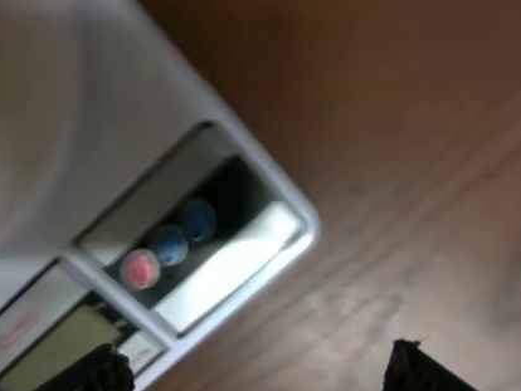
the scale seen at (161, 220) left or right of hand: left
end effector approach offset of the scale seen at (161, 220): 6.2 centimeters
